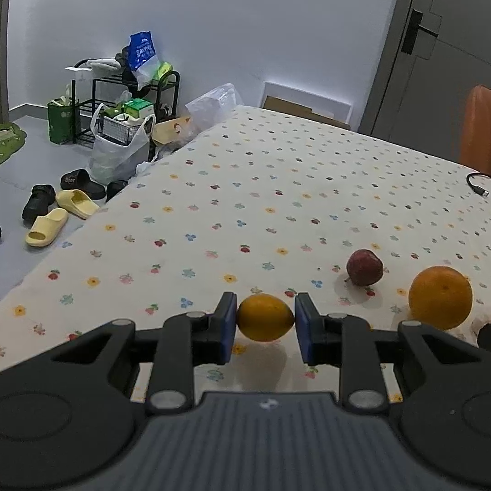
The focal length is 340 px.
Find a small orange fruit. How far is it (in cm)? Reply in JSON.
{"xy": [266, 317], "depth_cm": 13.3}
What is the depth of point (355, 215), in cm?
29.9
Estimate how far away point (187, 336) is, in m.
0.088
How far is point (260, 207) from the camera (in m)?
0.276
